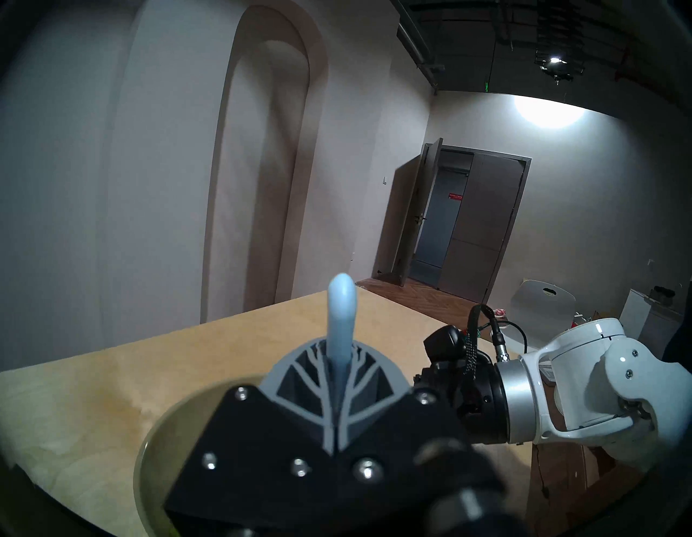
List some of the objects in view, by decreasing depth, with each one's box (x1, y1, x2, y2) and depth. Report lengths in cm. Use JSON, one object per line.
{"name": "dark brown door", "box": [392, 138, 443, 286], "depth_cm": 399.3}
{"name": "dark brown door", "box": [438, 153, 525, 303], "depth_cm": 363.2}
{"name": "ceiling light", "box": [514, 96, 585, 129], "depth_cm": 303.2}
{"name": "white plastic chair", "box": [501, 280, 576, 354], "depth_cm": 175.8}
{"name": "olive green bowl", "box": [134, 376, 263, 537], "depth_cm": 18.3}

